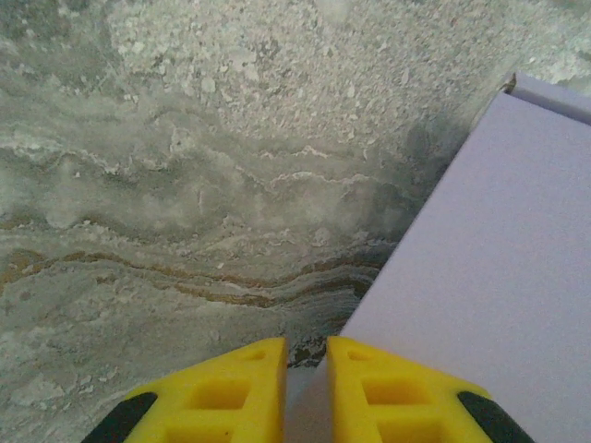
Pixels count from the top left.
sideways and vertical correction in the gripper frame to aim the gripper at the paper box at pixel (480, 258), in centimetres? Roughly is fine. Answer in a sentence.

Aligning the claw with the paper box at pixel (480, 258) in gripper coordinates takes 5 centimetres to the right and 2 centimetres up.

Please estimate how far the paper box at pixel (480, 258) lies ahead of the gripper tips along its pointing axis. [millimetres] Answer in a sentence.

The fingertips would draw even with the paper box at pixel (480, 258) after a forward move of 12 millimetres.

